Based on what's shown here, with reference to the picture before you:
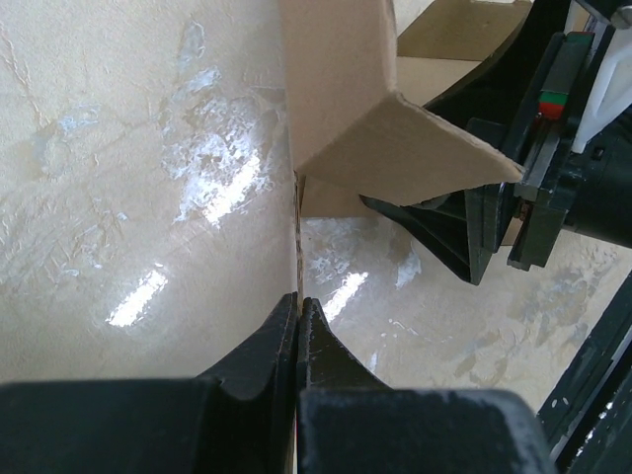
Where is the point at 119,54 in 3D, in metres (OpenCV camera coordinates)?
(-0.114, -0.104, 0.214)

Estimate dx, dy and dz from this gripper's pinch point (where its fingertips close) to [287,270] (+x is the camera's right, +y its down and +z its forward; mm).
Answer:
(-13, -6, 84)

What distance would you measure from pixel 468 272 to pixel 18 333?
0.786 ft

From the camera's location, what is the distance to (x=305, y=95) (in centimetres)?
10.4

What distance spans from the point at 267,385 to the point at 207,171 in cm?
17.8

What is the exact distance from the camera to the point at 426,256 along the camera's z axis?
250 millimetres

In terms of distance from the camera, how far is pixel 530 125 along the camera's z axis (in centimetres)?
11.5

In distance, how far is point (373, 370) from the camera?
0.796ft

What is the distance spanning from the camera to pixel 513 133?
11.3 centimetres

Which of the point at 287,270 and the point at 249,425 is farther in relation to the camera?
the point at 287,270

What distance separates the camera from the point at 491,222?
13.5 cm

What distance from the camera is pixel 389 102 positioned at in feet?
0.257

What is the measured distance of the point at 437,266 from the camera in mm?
251

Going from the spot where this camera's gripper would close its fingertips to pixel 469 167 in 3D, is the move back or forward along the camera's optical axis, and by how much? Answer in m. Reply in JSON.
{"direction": "back", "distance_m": 0.049}

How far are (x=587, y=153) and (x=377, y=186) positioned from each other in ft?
0.231

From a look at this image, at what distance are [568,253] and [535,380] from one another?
92 millimetres

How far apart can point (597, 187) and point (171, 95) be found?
8.33 inches

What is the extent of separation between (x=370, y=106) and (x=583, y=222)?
0.104 metres

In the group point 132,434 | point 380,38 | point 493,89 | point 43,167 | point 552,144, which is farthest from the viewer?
point 43,167

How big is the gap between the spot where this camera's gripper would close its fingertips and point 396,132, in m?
0.081

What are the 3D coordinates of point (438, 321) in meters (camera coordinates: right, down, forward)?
(0.076, 0.053, 0.251)

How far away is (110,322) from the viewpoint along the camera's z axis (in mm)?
213

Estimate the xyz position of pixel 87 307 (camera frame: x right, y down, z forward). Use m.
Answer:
(-0.130, 0.037, 0.211)

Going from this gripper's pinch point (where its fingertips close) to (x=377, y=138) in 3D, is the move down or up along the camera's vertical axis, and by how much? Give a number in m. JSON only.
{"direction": "up", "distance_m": 0.049}

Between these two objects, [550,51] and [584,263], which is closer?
[550,51]

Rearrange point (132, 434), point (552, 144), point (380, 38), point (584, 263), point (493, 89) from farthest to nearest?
point (584, 263) → point (493, 89) → point (552, 144) → point (380, 38) → point (132, 434)

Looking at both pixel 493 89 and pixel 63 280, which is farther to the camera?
pixel 63 280
